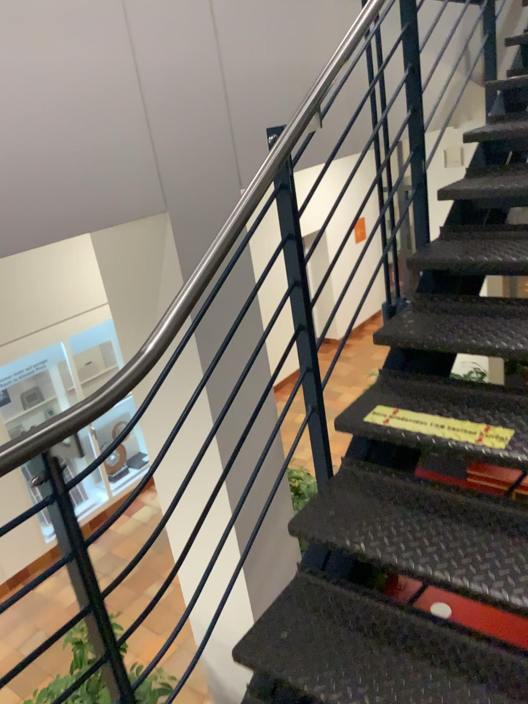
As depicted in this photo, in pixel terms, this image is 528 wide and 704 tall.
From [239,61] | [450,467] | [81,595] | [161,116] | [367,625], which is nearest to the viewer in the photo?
[81,595]

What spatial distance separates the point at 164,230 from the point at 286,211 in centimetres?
119

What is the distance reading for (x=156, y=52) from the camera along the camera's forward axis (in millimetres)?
2354

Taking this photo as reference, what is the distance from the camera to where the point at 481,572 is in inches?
54.0

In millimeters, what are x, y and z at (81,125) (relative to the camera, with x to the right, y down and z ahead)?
(-656, -813, 2125)

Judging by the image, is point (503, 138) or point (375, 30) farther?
point (503, 138)

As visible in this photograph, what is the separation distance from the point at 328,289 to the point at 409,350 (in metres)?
0.42

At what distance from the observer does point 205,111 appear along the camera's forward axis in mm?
2631

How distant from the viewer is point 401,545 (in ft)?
4.93

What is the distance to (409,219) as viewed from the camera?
2196mm

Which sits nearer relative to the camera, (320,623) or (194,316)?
(194,316)

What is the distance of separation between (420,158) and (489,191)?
1.16 feet

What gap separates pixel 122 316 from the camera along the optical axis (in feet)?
9.44

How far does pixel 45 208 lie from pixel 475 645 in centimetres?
184

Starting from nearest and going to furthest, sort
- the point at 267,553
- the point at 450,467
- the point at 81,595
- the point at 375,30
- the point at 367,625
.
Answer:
the point at 81,595 < the point at 367,625 < the point at 450,467 < the point at 375,30 < the point at 267,553

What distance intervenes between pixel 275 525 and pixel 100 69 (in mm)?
2527

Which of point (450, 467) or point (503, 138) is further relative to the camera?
point (503, 138)

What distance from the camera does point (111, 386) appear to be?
1.02m

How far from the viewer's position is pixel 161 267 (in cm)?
270

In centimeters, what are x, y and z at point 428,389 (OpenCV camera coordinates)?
(52, 12, 189)

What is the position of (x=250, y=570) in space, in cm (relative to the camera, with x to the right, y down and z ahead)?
(-7, 122, 334)

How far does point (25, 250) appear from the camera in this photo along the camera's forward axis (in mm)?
2020

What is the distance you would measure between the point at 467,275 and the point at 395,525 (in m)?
0.92
